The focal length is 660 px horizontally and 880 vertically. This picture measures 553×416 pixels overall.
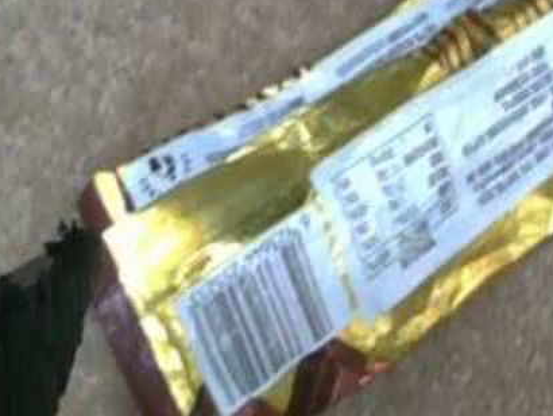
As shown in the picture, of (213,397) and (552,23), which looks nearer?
(213,397)

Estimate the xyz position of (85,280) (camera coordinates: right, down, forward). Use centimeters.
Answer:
(-3.4, 1.0, 12.0)

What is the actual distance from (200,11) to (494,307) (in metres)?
0.110

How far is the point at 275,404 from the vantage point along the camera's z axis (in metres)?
0.163

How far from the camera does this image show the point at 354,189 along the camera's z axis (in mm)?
171

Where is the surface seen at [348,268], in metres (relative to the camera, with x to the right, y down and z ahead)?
(0.019, 0.012, 0.168)

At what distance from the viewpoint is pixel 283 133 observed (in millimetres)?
179

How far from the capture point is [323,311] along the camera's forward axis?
6.53 inches

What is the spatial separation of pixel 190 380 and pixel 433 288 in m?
0.067

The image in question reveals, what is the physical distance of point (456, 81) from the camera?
18.2 centimetres

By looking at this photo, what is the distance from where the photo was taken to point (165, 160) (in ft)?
0.582

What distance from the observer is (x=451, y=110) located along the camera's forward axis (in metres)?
0.181

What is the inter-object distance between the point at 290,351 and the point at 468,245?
5.6 cm

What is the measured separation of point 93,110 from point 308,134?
0.062m

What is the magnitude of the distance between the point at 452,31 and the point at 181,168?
8.2cm

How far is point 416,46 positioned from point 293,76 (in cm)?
3.6

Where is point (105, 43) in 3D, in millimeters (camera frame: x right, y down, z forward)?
(-49, -35, 196)

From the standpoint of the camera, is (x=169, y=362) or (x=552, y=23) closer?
(x=169, y=362)

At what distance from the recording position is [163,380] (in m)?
0.162

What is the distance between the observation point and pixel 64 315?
110 mm
